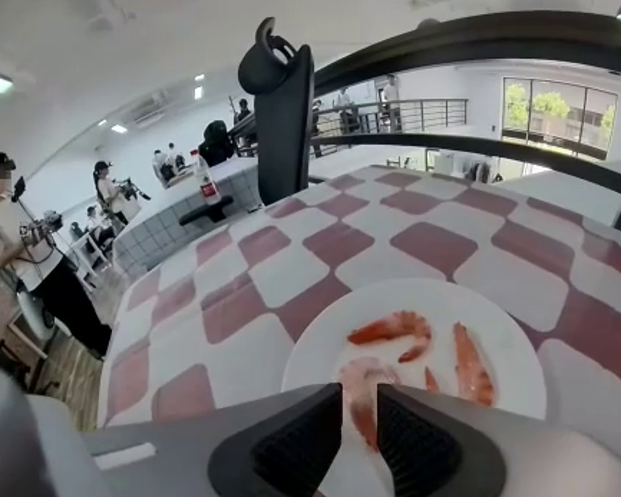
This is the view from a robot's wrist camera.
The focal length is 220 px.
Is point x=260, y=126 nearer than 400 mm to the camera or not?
no
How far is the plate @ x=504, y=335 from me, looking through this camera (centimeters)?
roughly 9.1 cm
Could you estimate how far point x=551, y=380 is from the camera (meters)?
roughly 0.062 m
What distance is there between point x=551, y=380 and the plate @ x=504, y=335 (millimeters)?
roughly 42 mm
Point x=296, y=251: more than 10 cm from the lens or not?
yes
